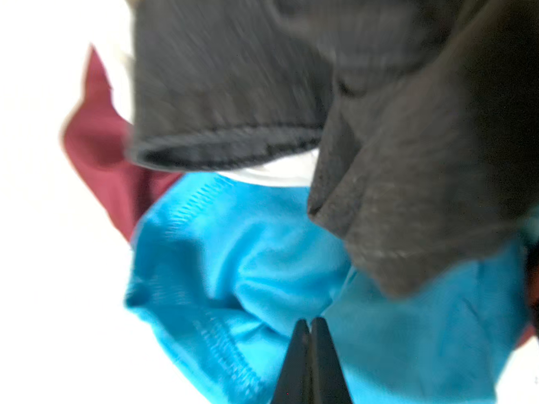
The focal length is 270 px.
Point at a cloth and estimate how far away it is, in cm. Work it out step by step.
Position in the image: (249, 256)
Edges: (126, 291), (522, 328)
Span in the image = sqrt((522 - 126)^2 + (328 - 291)^2) = 398 px
True span: about 17.0 cm
Distance = focal length * true span / span in the image = 270 * 17.0 / 398 = 11.5 cm
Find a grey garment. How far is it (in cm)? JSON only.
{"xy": [233, 66], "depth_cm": 8.5}
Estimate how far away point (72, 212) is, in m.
0.188
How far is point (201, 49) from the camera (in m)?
0.085
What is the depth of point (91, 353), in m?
0.174
